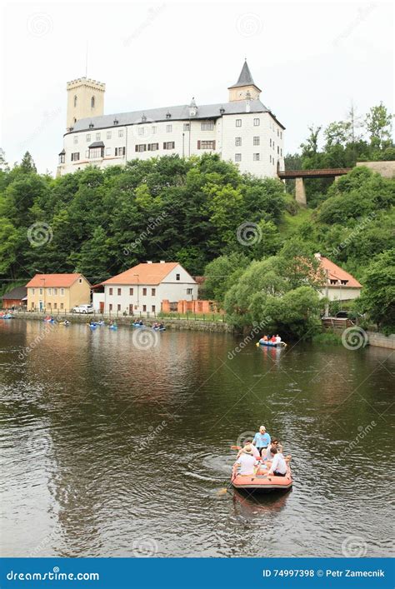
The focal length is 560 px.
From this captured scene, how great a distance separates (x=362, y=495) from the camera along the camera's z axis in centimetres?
1703

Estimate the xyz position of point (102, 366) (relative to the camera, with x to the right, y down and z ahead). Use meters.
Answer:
(-6.76, 5.08, 39.44)

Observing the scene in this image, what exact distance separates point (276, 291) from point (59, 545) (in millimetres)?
46022

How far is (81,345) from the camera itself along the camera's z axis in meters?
51.5

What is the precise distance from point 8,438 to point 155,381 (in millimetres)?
13034

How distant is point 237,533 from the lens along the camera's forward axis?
47.6ft

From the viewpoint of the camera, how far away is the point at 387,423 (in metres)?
24.9

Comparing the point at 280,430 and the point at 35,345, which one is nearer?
the point at 280,430

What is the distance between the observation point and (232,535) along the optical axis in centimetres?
1439

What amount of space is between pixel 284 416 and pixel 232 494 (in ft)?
30.8

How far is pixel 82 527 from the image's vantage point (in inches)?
578

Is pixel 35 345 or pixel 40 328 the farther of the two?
pixel 40 328

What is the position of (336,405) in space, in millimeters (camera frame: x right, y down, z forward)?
(7046, 5628, 28250)

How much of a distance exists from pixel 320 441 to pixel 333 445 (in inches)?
27.1

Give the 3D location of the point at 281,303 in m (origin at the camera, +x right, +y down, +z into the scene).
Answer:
(8.26, 0.90, 54.84)

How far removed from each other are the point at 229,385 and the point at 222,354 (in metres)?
13.2

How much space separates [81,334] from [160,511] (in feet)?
159

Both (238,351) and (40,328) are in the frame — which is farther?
(40,328)

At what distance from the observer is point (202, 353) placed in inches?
1832

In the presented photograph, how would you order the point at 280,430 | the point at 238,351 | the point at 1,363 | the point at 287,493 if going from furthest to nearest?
the point at 238,351, the point at 1,363, the point at 280,430, the point at 287,493

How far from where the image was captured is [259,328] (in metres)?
58.7

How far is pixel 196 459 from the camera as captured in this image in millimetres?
19766

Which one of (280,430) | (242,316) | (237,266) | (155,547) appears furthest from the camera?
(237,266)
